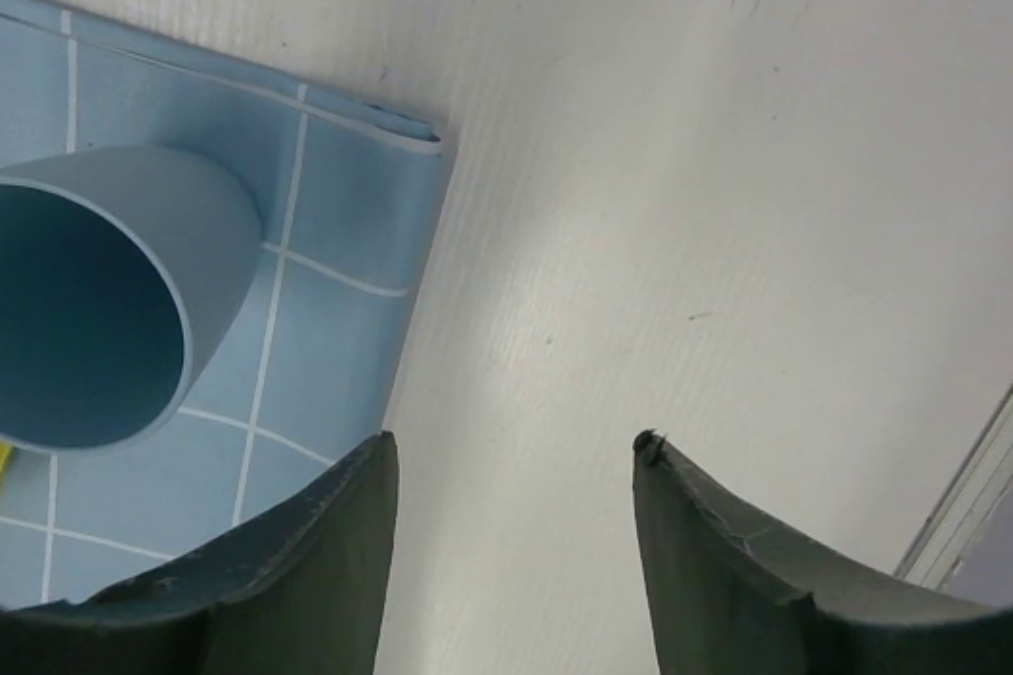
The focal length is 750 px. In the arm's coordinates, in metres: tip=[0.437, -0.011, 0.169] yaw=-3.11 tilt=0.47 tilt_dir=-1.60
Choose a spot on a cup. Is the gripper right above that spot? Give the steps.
Cup: at (85, 280)
Spot straight below the gripper: (504, 241)
Offset right in the picture ≈ -0.141 m
Offset up in the picture ≈ 0.000 m
Picture right, in the arm's axes = (cos(yaw), sin(yaw)) = (cos(-3.11), sin(-3.11)) = (-1.000, -0.032)
Picture up, in the arm's axes = (-sin(yaw), cos(yaw)) = (0.032, -1.000)
Move = offset right × picture right + offset up × picture up = -0.141 × (-1.000, -0.032) + 0.000 × (0.032, -1.000) = (0.141, 0.005) m
Target = tip + move = (0.437, -0.011) + (0.141, 0.005) = (0.578, -0.006) m
Distance to move = √(0.141² + 0.005²) = 0.141 m
Lined up (within 0.02 m)? 0.141 ≥ 0.02, so no
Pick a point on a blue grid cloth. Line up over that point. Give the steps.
Blue grid cloth: at (20, 79)
Spot straight below the gripper: (504, 241)
Offset right in the picture ≈ -0.170 m
Offset up in the picture ≈ 0.061 m
Picture right, in the arm's axes = (cos(yaw), sin(yaw)) = (cos(-3.11), sin(-3.11)) = (-1.000, -0.032)
Picture up, in the arm's axes = (-sin(yaw), cos(yaw)) = (0.032, -1.000)
Move = offset right × picture right + offset up × picture up = -0.170 × (-1.000, -0.032) + 0.061 × (0.032, -1.000) = (0.172, -0.056) m
Target = tip + move = (0.437, -0.011) + (0.172, -0.056) = (0.609, -0.067) m
Distance to move = √(0.172² + (-0.056)²) = 0.181 m
Lined up already (within 0.02 m)? 0.181 ≥ 0.02, so no
